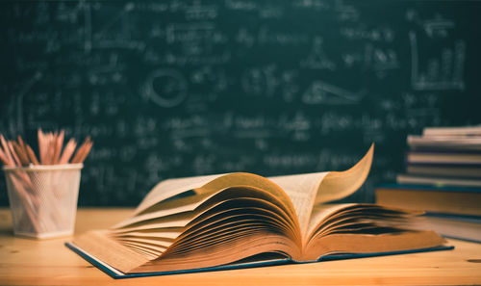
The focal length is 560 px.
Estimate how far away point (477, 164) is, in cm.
67.1
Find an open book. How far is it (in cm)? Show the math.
Position in the image: (249, 224)
Edge pixels: (67, 245), (417, 213)
Apparent span = sqrt((417 - 67)**2 + (245 - 213)**2) = 351 px
Real span ~ 33.0 cm
Depth = focal length * real span / apparent span = 560 * 33.0 / 351 = 52.6 cm
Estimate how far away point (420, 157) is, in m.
0.71
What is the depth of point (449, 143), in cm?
68.8
